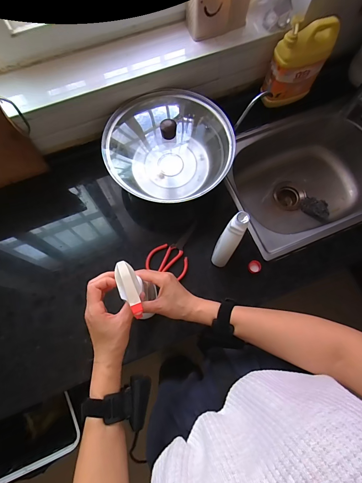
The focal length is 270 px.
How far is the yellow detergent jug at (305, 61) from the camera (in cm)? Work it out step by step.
Opposite edges: (324, 17), (272, 107)
Real span ≈ 27.8 cm
Apparent span = √((324 − 272)² + (107 − 17)²) = 104 px
Distance = focal length × real span ÷ apparent span = 270 × 27.8 ÷ 104 = 72.2 cm
